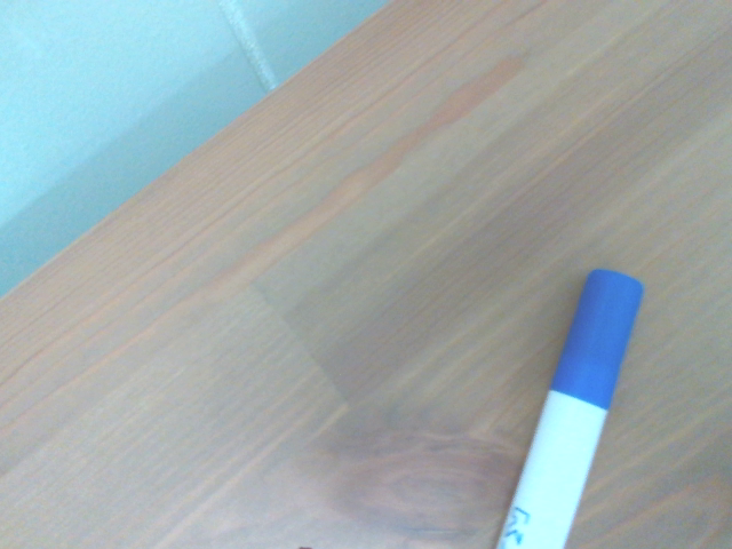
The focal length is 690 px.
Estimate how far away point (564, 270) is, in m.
0.21
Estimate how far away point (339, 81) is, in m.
0.23
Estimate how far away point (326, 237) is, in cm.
21.8
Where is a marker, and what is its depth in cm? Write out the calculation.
Position in the image: (544, 503)
Edges: (544, 406), (602, 425)
Size in the image = sqrt((602 - 544)^2 + (425 - 406)^2) = 61 px
Physical size: about 1.6 cm
Distance = focal length * physical size / size in the image = 690 * 1.6 / 61 = 18.1 cm
